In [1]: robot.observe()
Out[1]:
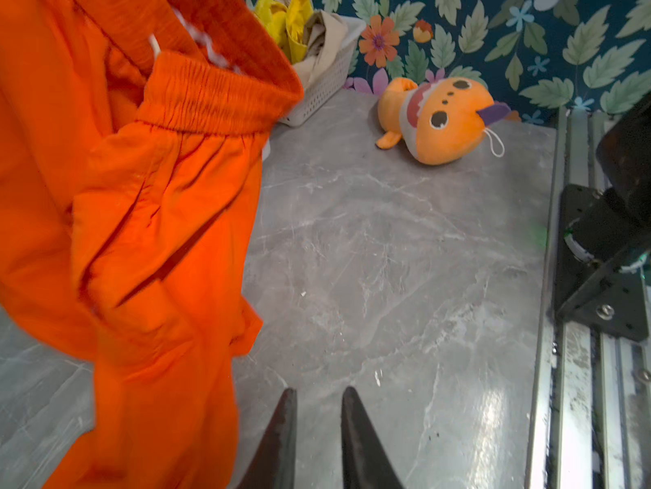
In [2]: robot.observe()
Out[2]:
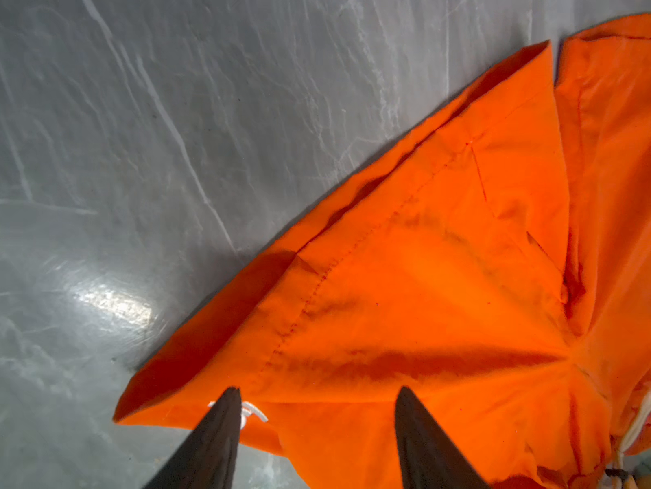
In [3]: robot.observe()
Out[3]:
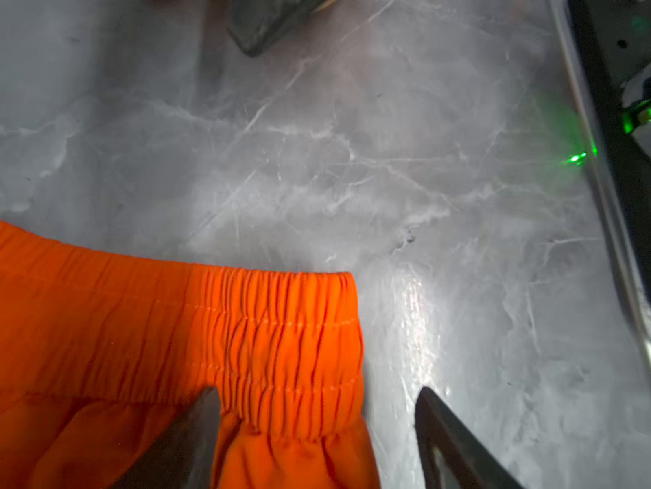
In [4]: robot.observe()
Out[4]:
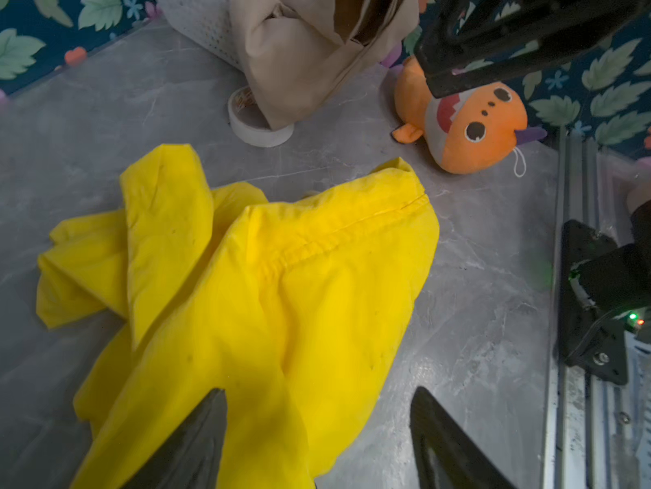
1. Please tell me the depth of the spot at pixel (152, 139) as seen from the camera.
about 34.7cm
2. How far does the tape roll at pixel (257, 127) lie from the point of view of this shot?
about 35.5cm
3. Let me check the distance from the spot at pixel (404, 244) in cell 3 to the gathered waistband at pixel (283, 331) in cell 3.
about 7.2cm
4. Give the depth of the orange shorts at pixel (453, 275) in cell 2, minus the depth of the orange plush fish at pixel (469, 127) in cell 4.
-16.3cm
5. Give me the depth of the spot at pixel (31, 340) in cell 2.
about 11.2cm
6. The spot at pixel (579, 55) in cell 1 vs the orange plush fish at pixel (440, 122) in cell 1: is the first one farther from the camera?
yep
